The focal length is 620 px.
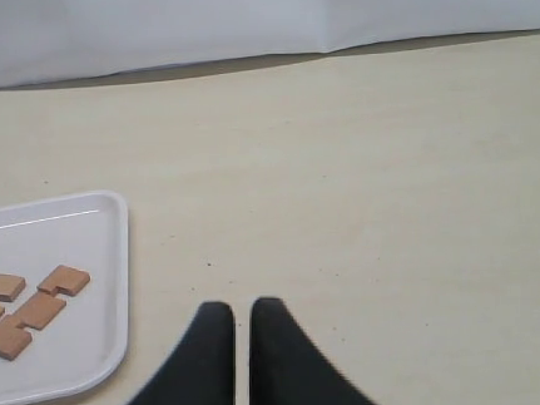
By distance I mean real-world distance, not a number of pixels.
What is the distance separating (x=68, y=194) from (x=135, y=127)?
0.370 feet

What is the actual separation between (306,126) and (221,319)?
1.488 feet

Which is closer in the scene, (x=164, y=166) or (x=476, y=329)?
(x=476, y=329)

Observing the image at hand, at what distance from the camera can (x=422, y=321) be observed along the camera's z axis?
1.175 feet

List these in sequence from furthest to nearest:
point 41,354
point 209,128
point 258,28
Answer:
point 258,28, point 209,128, point 41,354

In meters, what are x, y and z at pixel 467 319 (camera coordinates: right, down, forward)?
(0.110, 0.065, 0.359)

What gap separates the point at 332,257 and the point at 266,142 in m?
0.160

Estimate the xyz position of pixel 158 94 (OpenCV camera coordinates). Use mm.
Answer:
(-114, -110, 624)

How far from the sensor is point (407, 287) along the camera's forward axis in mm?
381

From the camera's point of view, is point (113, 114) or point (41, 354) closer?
point (41, 354)

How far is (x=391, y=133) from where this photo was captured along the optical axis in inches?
20.81

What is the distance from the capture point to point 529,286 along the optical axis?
1.239 ft

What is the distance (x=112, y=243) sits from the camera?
428 millimetres

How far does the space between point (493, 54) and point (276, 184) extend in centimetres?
30.0

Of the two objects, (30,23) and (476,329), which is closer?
(476,329)

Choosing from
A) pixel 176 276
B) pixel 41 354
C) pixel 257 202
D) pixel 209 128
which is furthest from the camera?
pixel 209 128

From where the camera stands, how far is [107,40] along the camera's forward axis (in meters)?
0.629

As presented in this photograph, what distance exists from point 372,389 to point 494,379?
0.066 meters

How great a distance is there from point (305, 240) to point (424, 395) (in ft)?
0.451

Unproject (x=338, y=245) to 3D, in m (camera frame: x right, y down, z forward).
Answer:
(0.045, 0.028, 0.415)

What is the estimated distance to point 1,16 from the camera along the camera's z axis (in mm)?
614

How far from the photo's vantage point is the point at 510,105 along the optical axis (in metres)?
0.554

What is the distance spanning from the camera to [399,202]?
45.0 cm
